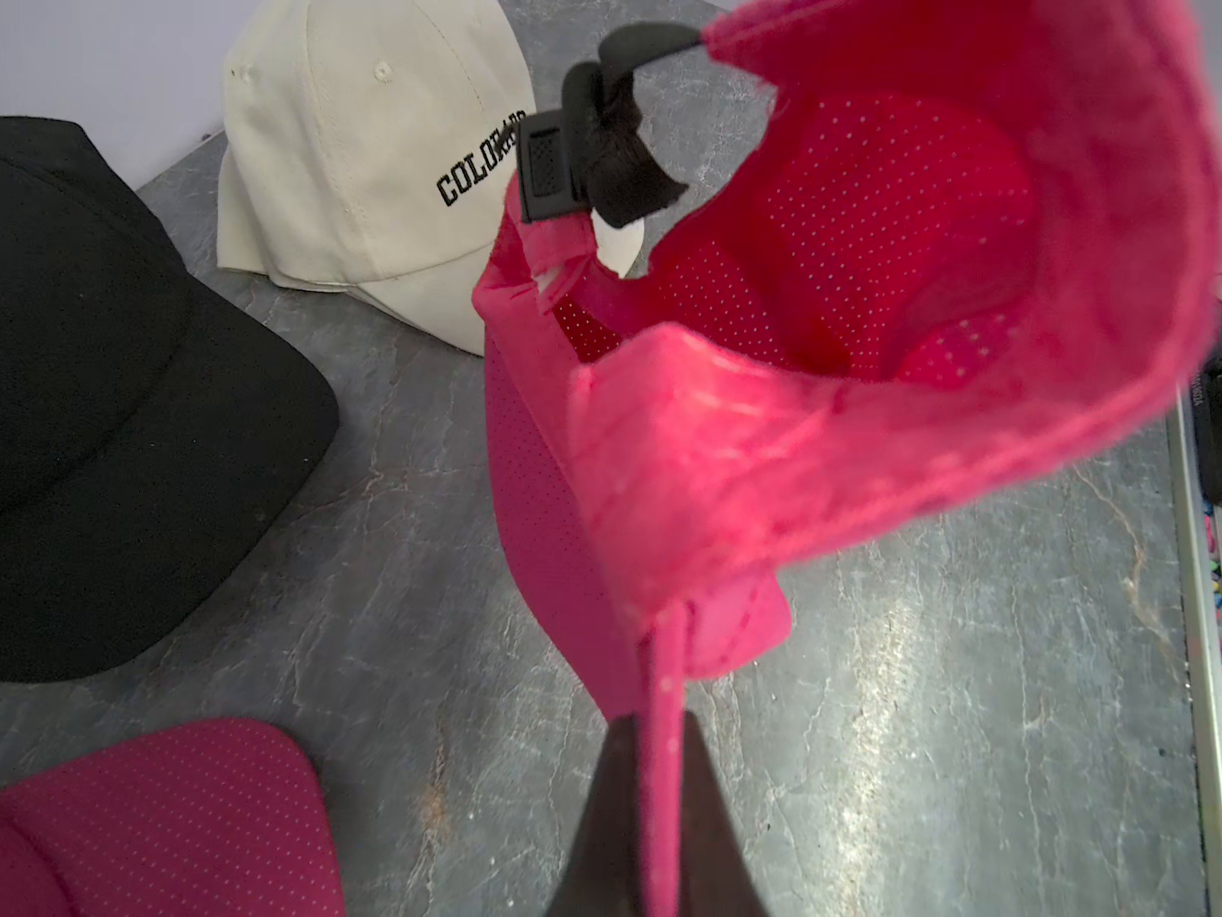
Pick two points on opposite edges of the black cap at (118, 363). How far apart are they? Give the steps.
True size ~ 21.7 cm
Edge pixels: (118, 178), (118, 663)
Size in pixels = 663 - 178 = 485 px
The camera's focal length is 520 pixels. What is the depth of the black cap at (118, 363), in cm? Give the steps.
Depth = focal length * true size / size in pixels = 520 * 21.7 / 485 = 23.3 cm
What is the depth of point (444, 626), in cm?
25.1
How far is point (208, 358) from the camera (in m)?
0.26
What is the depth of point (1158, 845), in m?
0.25
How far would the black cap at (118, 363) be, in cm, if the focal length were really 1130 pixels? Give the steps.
Depth = focal length * true size / size in pixels = 1130 * 21.7 / 485 = 50.6 cm
